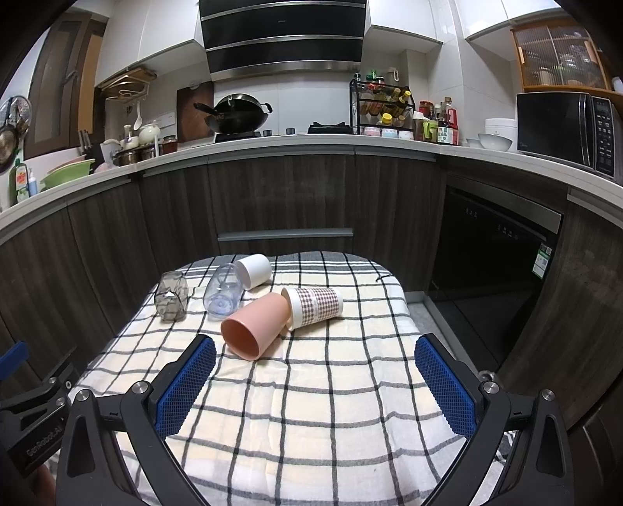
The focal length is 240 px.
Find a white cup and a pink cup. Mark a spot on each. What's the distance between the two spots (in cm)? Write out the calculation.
White cup: pixel (254, 269), depth ≈ 48.2 cm
Pink cup: pixel (267, 322), depth ≈ 33.4 cm
Offset across the image ≈ 9.4 cm
Depth offset = 48.2 - 33.4 = 14.8 cm
Distance = sqrt(offset across the image^2 + depth offset^2) = sqrt(9.4^2 + 14.8^2) = 17.5 cm
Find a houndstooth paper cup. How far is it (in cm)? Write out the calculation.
Position in the image: (310, 304)
Opposite edges: (310, 288), (316, 322)
Apparent size = sqrt((316 - 310)^2 + (322 - 288)^2) = 35 px
Real size ≈ 5.7 cm
Depth = focal length * real size / apparent size = 240 * 5.7 / 35 = 39.1 cm
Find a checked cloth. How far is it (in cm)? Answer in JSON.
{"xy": [336, 417], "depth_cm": 24.8}
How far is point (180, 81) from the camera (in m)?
1.012
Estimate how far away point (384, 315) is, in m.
0.424
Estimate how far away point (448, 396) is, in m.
0.072
